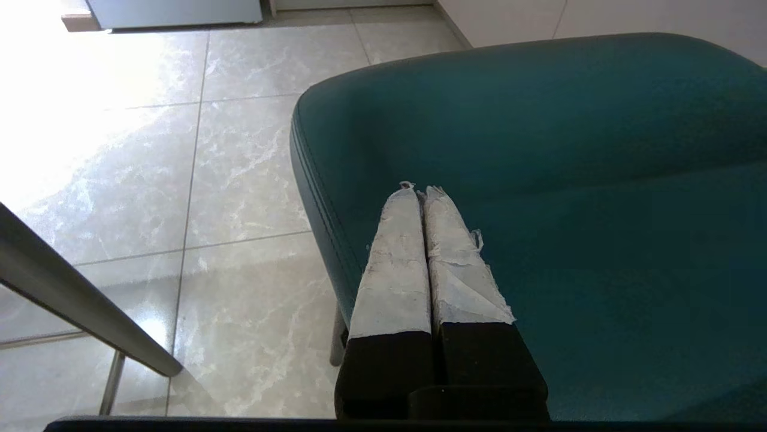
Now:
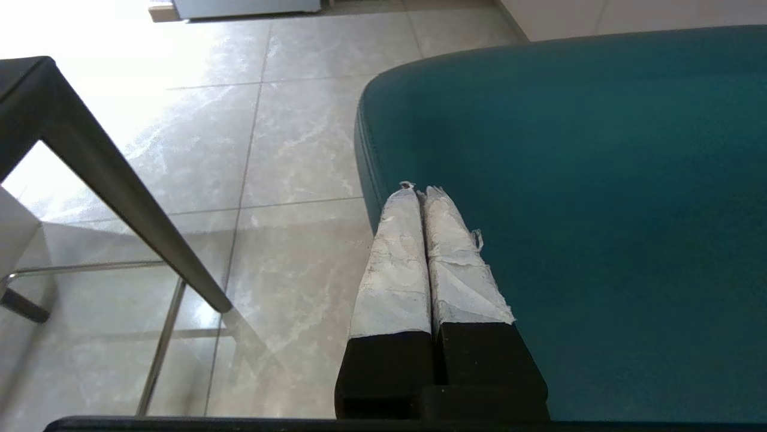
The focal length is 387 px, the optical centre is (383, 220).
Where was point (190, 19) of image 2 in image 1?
[113, 29]
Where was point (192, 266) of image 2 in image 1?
[132, 337]
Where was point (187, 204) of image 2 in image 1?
[121, 248]
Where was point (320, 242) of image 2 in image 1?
[279, 283]
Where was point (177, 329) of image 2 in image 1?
[118, 402]
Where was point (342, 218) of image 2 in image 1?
[302, 254]
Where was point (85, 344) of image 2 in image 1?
out of view
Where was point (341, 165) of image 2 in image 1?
[296, 194]
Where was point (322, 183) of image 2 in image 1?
[276, 215]
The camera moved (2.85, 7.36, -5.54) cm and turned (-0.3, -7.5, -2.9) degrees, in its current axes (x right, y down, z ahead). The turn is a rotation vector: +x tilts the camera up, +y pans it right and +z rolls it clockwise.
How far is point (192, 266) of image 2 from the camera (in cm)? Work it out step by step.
Same point in image 1: (132, 337)
Lens distortion: small
Without the rotation = (132, 337) rotated by (0.3, 7.5, 2.9) degrees = (194, 316)
Parallax in y = 316 - 266 = 50 px
Pixels from centre = 316 - 220 = 96 px
Depth = (focal length * move down - pixels from centre * move ahead) / parallax = (387 * 7.36 - 96 * (-5.54)) / 50 = (2848.32 - (-531.84)) / 50 = 3380.16 / 50 = 67.6 cm
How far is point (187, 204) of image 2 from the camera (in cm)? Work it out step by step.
Same point in image 1: (121, 248)
Lens distortion: small
Without the rotation = (121, 248) rotated by (0.3, 7.5, 2.9) degrees = (188, 233)
Parallax in y = 233 - 204 = 29 px
Pixels from centre = 233 - 220 = 13 px
Depth = (focal length * move down - pixels from centre * move ahead) / parallax = (387 * 7.36 - 13 * (-5.54)) / 29 = (2848.32 - (-72.02)) / 29 = 2920.34 / 29 = 100.7 cm
